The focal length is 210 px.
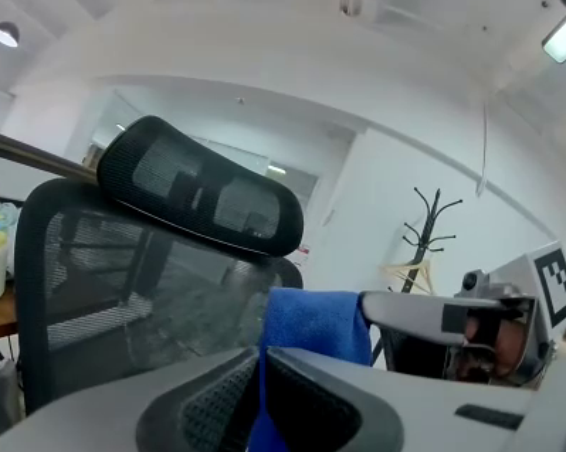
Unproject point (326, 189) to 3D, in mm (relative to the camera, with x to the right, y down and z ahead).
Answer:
(706, -595, 3433)

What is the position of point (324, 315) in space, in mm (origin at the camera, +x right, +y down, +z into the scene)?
(29, 60, 138)

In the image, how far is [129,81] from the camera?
1.96 meters

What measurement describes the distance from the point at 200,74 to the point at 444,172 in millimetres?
2257

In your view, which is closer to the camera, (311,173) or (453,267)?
(453,267)

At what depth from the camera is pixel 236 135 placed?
3674 millimetres

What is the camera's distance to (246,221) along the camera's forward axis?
39.4 centimetres

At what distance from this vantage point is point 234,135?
12.064ft

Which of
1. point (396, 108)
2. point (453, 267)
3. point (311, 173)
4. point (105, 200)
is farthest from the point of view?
point (311, 173)

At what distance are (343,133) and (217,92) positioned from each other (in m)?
2.30

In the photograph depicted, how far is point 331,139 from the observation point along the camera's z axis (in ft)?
11.66

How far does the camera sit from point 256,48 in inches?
67.31

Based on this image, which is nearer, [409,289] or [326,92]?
[409,289]

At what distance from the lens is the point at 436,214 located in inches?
48.14

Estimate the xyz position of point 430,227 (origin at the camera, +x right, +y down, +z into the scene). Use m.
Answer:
(0.910, -0.004, 1.208)

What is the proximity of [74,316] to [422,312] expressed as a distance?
0.40m

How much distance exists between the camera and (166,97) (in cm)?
340.1

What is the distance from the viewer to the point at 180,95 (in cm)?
348.3

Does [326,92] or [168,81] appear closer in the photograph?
[326,92]

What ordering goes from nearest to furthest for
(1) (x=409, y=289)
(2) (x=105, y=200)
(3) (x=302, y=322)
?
1. (3) (x=302, y=322)
2. (2) (x=105, y=200)
3. (1) (x=409, y=289)

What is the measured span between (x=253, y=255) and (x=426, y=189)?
1.60 meters

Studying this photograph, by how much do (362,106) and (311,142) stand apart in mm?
2076

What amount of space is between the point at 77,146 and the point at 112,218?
3601 millimetres
